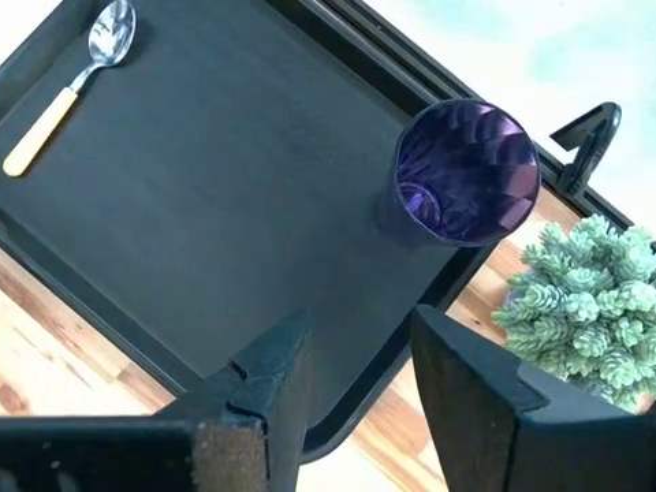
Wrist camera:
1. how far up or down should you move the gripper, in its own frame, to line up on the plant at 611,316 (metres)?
Down 0.090 m.
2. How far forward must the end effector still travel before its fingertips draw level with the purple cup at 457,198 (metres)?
0.281 m.
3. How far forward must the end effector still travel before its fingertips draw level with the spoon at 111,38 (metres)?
0.369 m.
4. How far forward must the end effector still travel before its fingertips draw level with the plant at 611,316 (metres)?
0.162 m.
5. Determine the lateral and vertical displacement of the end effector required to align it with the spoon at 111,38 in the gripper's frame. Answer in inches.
Left 8.5 in, then up 3.7 in.
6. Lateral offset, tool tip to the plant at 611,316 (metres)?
Right 0.179 m.
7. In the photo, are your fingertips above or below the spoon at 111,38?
Below.
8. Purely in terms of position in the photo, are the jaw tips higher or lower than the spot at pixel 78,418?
Higher.
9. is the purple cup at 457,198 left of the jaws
No.
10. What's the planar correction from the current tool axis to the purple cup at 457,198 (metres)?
Right 0.104 m, then down 0.041 m.
